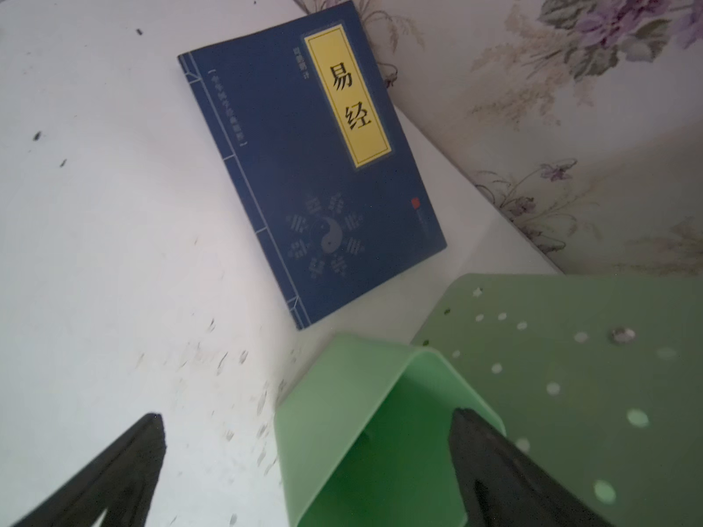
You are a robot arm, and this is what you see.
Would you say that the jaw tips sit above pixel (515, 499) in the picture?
yes

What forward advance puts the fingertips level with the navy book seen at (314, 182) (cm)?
14.9 centimetres

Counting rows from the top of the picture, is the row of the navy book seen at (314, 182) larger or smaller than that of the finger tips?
smaller

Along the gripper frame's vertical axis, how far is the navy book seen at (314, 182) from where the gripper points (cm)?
up: 3.9 centimetres

